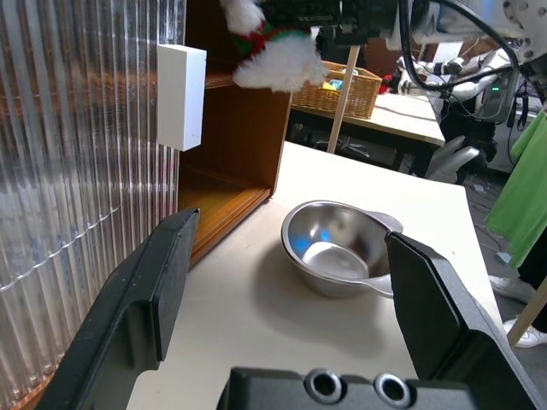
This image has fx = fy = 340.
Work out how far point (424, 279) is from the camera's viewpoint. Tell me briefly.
That's 0.085 meters.
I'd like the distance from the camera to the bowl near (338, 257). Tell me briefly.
0.375 meters.
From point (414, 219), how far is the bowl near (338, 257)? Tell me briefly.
Straight line: 0.191 meters.
